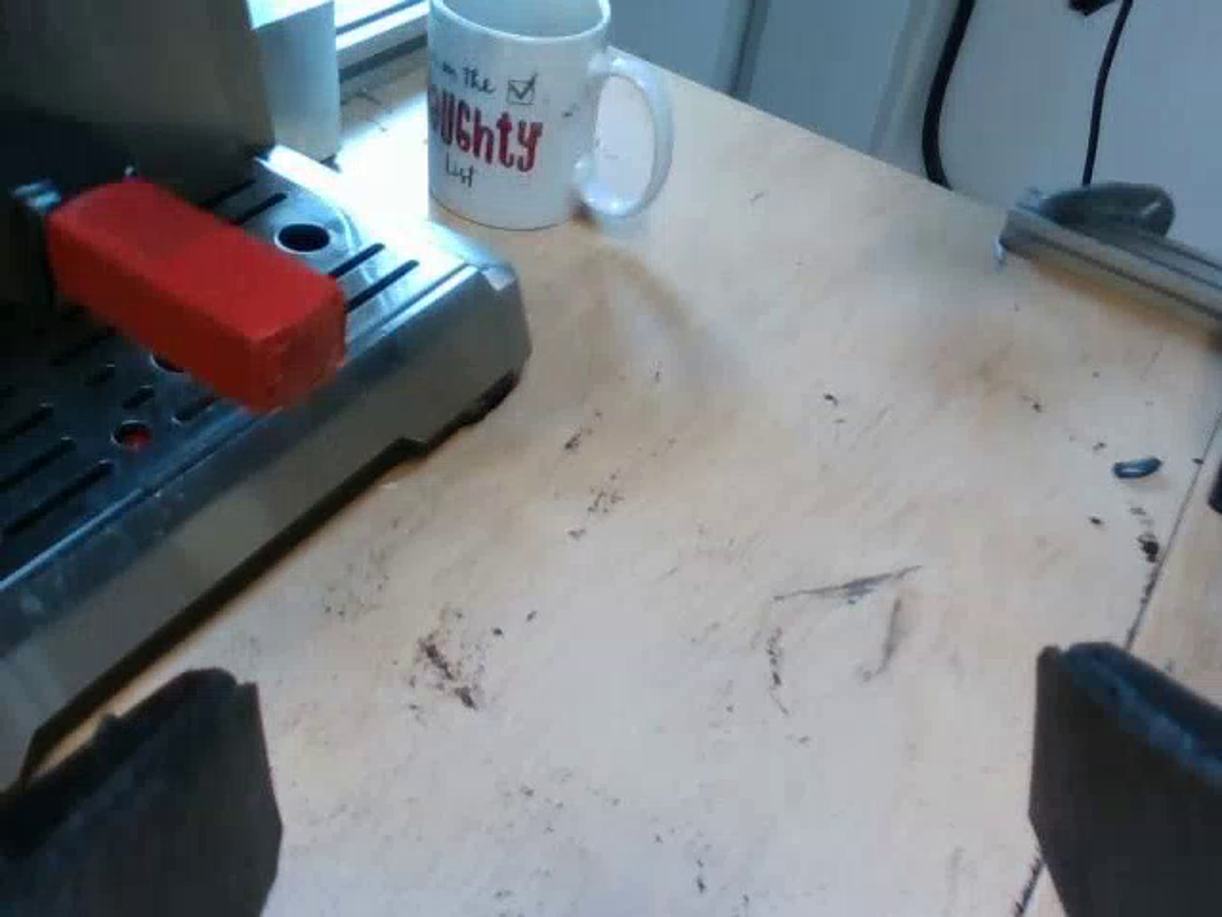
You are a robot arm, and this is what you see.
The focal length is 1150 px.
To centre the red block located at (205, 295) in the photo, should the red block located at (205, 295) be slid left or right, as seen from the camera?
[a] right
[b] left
[a] right
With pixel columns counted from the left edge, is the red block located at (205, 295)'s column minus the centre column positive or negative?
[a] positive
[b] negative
[b] negative
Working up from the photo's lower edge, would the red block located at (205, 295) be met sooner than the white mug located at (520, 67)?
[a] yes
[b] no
[a] yes
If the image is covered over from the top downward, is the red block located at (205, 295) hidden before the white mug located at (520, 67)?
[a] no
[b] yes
[a] no
